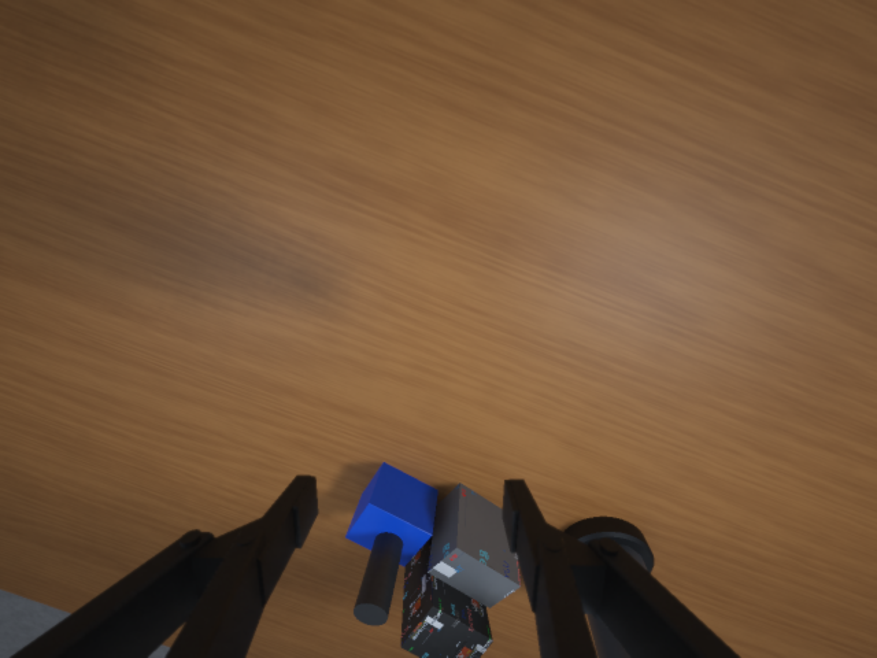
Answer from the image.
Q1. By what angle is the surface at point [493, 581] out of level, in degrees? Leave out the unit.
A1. 0

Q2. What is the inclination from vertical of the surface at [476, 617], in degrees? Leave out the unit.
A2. 16

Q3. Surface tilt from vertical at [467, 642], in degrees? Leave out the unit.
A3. 74

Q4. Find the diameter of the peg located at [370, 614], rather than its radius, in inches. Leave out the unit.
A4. 1

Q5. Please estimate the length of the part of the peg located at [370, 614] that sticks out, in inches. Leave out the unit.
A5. 2

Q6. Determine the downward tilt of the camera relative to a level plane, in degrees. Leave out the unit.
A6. 68

